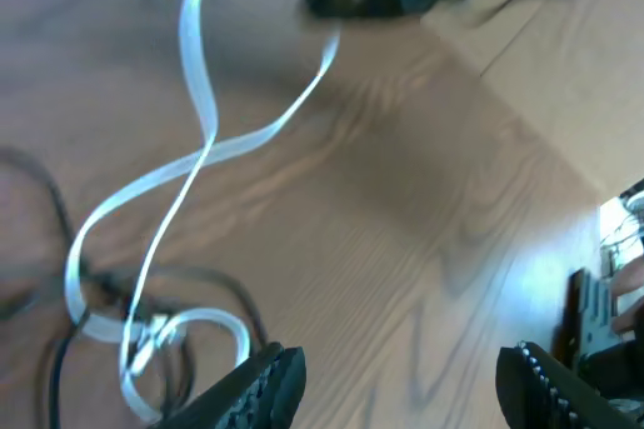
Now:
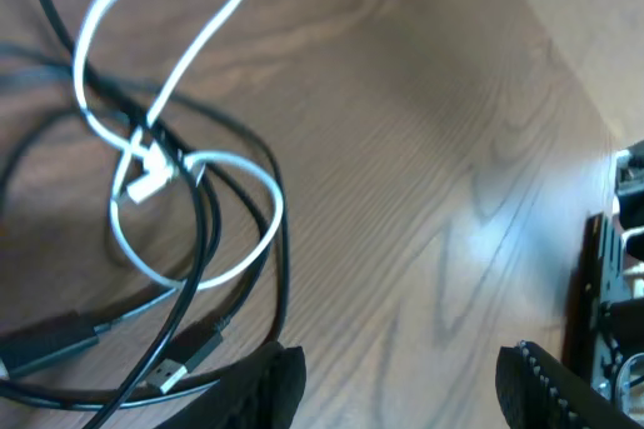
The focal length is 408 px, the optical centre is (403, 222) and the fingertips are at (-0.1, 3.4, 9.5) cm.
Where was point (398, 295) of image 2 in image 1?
[375, 370]
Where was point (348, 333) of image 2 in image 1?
[330, 407]
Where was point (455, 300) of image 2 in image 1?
[431, 369]
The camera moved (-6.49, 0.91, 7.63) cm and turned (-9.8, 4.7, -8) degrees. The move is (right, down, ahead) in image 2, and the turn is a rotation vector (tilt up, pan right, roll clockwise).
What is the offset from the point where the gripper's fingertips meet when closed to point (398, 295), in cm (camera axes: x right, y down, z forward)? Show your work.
Same point in image 1: (375, 370)
Lens distortion: small
Without the rotation = (375, 370) rotated by (9.8, -4.7, 8) degrees = (328, 289)
Disparity in x = 328 - 398 = -70 px
Pixels from centre = 328 - 403 = -75 px
Depth = (focal length × move right - pixels from centre × move ahead) / disparity = (408 × (-6.49) - (-75) × 7.63) / (-70) = (-2647.92 - (-572.25)) / (-70) = -2075.67 / (-70) = 29.7 cm
Right of the camera = (x - centre x) × depth / focal length = (398 - 403) × 29.7 / 408 = -0.4 cm
Down from the camera = (y - centre y) × depth / focal length = (295 - 222) × 29.7 / 408 = 5.3 cm
From the fingertips = (right, down, depth) - fingertips = (-0.4, 5.3, 29.7) - (-0.1, 3.4, 9.5) = (-0.3, 1.9, 20.2) cm
If I closed now, would that point be between the fingertips? no
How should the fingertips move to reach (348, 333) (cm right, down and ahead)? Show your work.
Same point in image 1: (330, 407)
Lens distortion: small
Without the rotation = (330, 407) rotated by (9.8, -4.7, 8) degrees = (281, 318)
Disparity in x = 281 - 348 = -67 px
Pixels from centre = 281 - 403 = -122 px
Depth = (focal length × move right - pixels from centre × move ahead) / disparity = (408 × (-6.49) - (-122) × 7.63) / (-67) = (-2647.92 - (-930.86)) / (-67) = -1717.06 / (-67) = 25.6 cm
Right of the camera = (x - centre x) × depth / focal length = (348 - 403) × 25.6 / 408 = -3.5 cm
Down from the camera = (y - centre y) × depth / focal length = (333 - 222) × 25.6 / 408 = 7.0 cm
From the fingertips = (right, down, depth) - fingertips = (-3.5, 7.0, 25.6) - (-0.1, 3.4, 9.5) = (-3.4, 3.6, 16.1) cm
If I closed now, would that point be between the fingertips? no
